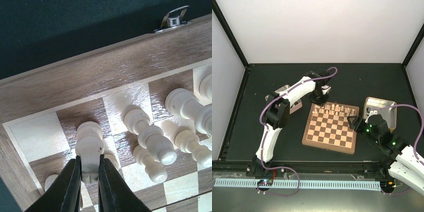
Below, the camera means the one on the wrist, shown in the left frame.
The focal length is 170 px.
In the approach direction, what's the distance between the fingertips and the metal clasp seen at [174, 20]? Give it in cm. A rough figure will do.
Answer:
5 centimetres along the approach axis.
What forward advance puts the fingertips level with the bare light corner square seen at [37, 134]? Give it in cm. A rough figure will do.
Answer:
2 centimetres or so.
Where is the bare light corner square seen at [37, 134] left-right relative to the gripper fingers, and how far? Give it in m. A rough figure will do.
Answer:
0.03 metres left, roughly.
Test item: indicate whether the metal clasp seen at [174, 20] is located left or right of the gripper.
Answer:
From what I can see, right.
